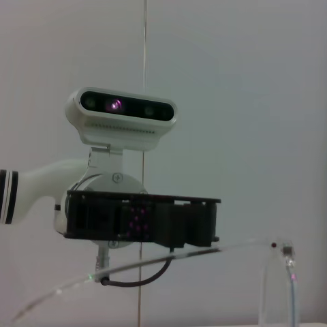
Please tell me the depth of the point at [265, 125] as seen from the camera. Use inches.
Estimated at 30.4in.
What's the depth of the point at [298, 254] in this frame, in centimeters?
80.9cm from the camera.
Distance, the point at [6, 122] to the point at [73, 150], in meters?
About 0.120m, straight-line.
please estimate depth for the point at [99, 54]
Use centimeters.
The point at [99, 54] sits about 72.2cm away.
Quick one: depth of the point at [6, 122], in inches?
Its depth is about 28.2in.
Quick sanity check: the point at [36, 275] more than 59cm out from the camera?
yes
